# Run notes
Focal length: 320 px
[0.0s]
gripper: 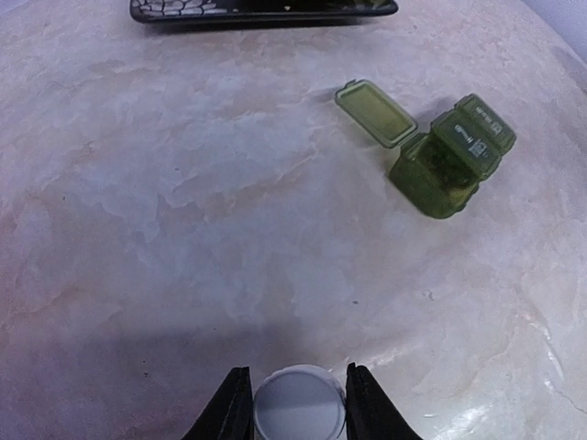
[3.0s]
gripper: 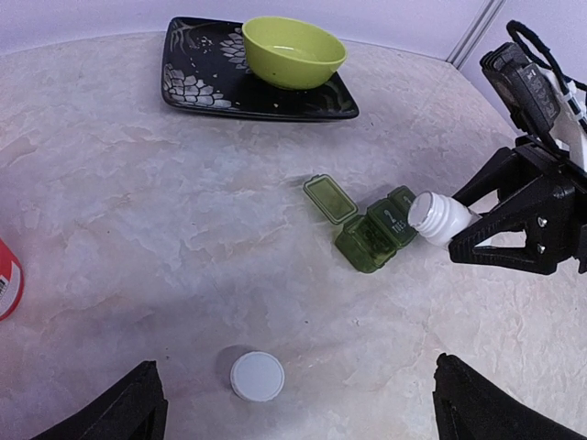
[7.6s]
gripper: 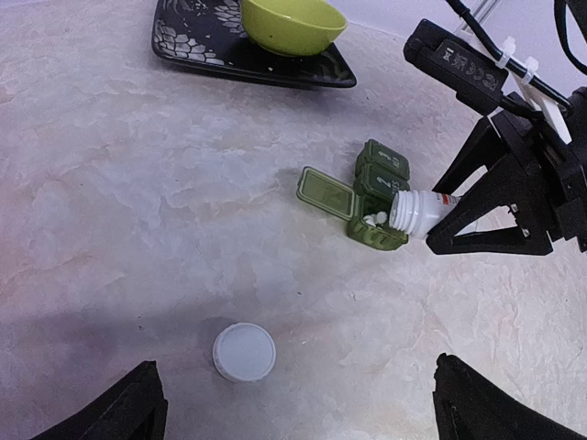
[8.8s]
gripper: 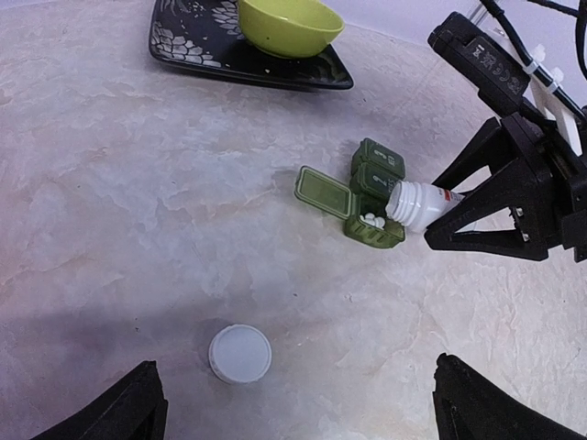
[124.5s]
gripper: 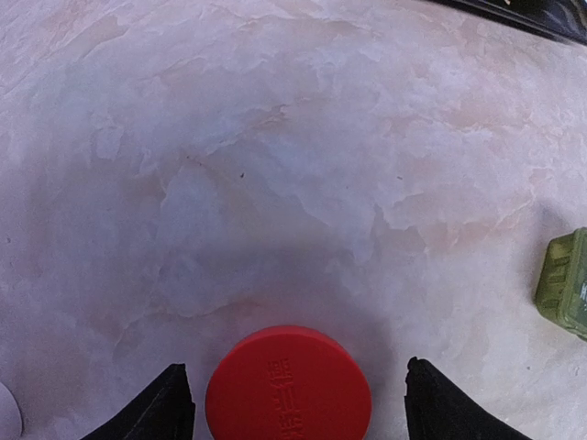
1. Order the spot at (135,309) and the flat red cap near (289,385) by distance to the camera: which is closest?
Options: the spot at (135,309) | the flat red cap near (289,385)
the flat red cap near (289,385)
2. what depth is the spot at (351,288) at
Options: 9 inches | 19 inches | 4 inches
4 inches
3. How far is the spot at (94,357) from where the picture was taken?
4 inches
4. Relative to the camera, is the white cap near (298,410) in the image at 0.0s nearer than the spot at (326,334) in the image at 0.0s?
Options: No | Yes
Yes
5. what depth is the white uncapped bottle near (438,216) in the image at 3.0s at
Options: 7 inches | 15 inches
7 inches
